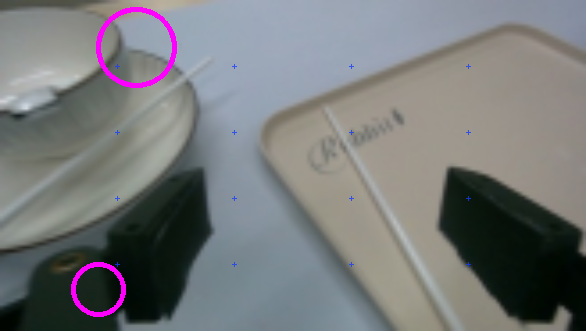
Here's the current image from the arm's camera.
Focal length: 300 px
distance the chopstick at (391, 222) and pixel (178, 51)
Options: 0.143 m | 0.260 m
0.260 m
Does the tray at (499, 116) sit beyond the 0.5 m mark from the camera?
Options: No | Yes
No
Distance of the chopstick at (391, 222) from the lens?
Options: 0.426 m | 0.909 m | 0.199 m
0.199 m
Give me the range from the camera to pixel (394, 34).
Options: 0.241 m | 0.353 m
0.353 m
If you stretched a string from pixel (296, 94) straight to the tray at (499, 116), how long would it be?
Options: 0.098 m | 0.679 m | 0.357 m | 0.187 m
0.187 m
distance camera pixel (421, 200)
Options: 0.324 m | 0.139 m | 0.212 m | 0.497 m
0.212 m
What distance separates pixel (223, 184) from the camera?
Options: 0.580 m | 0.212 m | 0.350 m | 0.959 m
0.212 m
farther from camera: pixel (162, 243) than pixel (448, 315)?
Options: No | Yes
No
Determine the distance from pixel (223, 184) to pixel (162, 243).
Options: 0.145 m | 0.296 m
0.145 m
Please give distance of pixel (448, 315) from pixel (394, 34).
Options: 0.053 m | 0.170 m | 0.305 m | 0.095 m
0.305 m
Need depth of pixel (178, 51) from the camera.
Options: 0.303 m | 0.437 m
0.303 m
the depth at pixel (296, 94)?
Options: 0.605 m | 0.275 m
0.275 m
